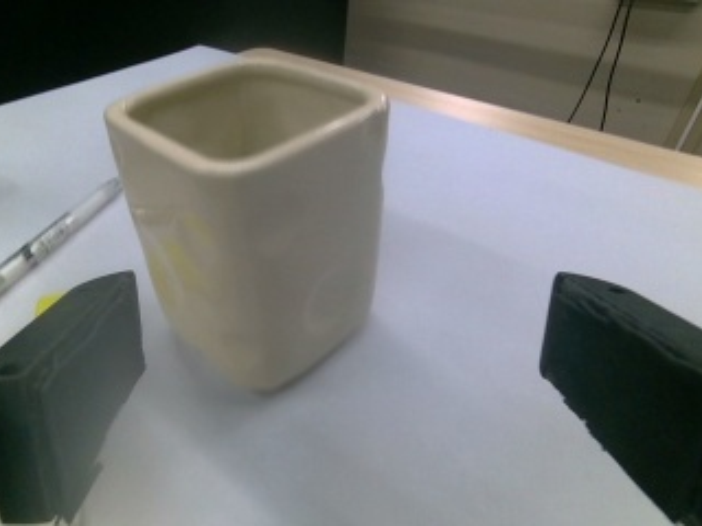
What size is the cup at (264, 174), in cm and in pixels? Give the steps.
True size ≈ 12.7 cm
Opposite edges: (229, 63), (322, 358)
Size in pixels = sqrt((322 - 229)^2 + (358 - 63)^2) = 309 px
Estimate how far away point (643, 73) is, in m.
1.177
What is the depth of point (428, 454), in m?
0.174
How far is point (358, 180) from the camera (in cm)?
16.0
